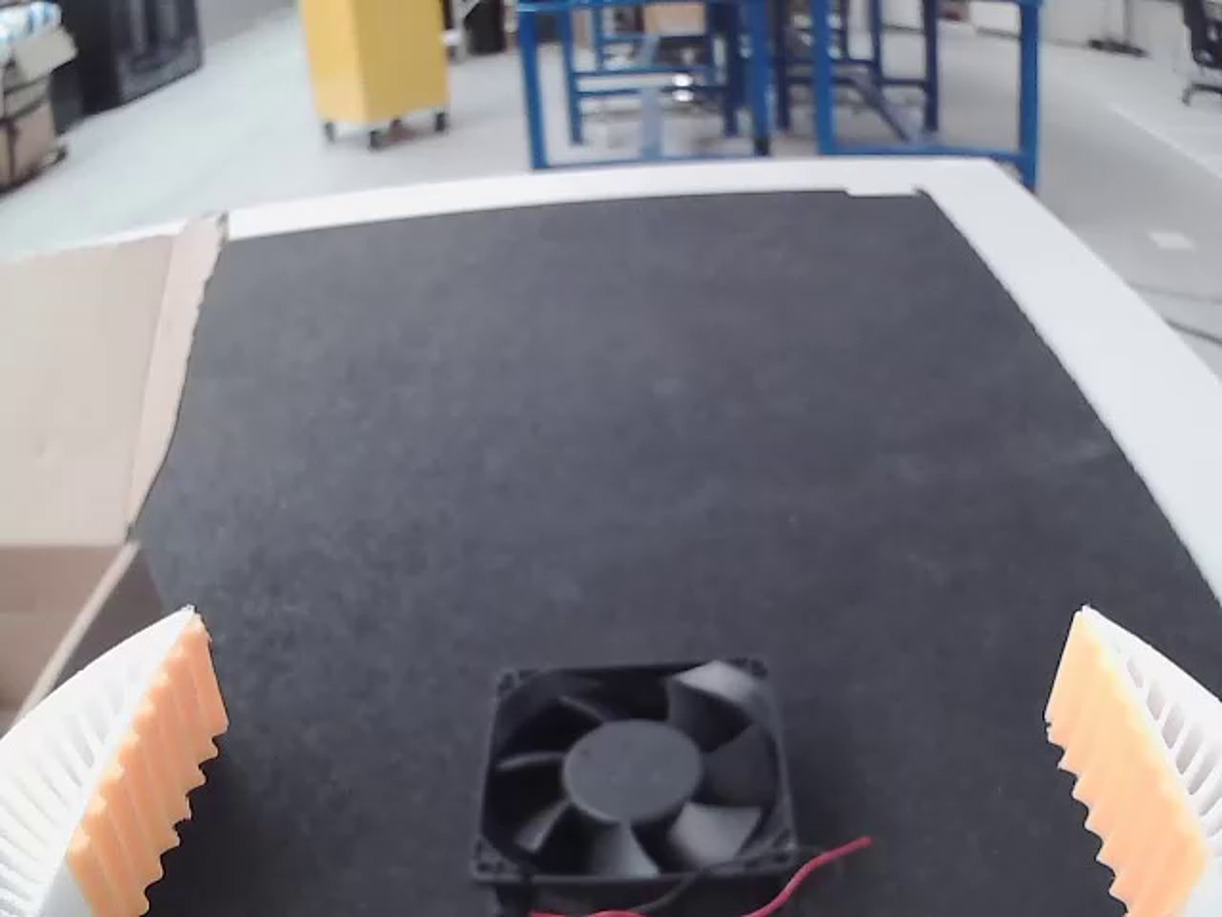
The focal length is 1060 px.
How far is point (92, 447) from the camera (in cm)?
34.2
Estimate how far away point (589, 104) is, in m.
4.21
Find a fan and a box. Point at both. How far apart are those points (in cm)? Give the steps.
Fan: pixel (642, 772), depth ≈ 31.0 cm
Box: pixel (96, 319), depth ≈ 35.6 cm
Difference in the image plane ≈ 25.9 cm
Depth difference = 35.6 − 31.0 = 4.6 cm
Distance = √(difference in the image plane² + depth difference²) = √(25.9² + 4.6²) = 26.3 cm
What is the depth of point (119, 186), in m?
4.03
